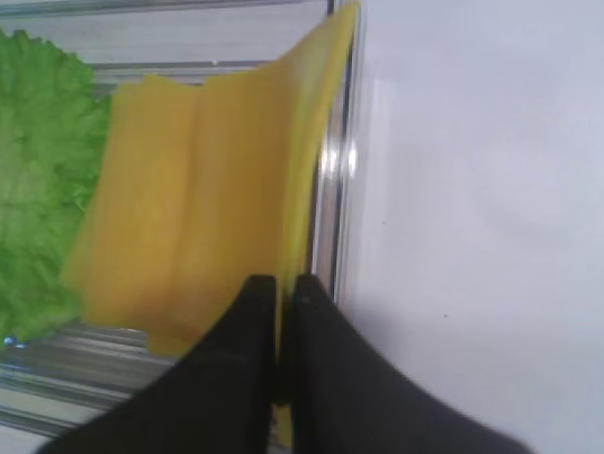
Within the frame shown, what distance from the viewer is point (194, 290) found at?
0.17 m

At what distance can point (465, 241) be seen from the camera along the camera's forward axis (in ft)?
0.61

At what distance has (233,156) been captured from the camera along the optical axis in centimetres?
16.8

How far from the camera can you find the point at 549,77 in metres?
0.18

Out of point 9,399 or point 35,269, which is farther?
point 9,399

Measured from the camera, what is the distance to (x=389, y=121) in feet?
0.64

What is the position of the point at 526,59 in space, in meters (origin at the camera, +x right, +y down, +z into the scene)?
(0.074, -0.056, 0.183)

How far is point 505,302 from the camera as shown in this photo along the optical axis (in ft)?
0.60

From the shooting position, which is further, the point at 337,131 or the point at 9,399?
the point at 9,399

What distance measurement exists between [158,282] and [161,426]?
4.78 inches

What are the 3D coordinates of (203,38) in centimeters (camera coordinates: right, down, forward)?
(-4.0, -7.5, 21.7)

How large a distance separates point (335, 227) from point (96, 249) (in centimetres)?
8.3

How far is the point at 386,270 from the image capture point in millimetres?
194

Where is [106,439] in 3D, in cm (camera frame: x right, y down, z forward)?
(-2.0, 2.2, 5.7)

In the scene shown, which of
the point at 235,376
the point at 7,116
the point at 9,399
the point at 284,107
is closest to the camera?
the point at 235,376

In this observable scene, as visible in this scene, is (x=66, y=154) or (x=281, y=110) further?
(x=66, y=154)

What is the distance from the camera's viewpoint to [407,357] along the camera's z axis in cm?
19.1

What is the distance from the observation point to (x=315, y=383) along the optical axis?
0.247 feet

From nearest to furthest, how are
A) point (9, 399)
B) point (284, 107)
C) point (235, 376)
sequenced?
point (235, 376) < point (284, 107) < point (9, 399)

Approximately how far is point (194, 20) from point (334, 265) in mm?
114

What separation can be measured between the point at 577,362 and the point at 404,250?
62mm

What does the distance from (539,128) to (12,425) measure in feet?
0.78

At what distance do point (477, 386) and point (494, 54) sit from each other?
0.11m
